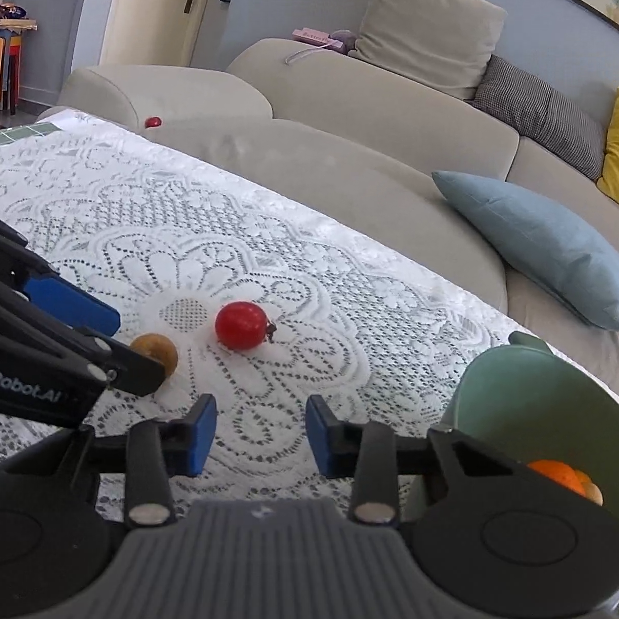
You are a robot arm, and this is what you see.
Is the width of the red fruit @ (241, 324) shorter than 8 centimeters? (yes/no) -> yes
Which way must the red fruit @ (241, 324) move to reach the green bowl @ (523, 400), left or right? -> right
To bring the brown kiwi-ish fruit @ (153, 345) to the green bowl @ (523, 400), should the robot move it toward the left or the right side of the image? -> right
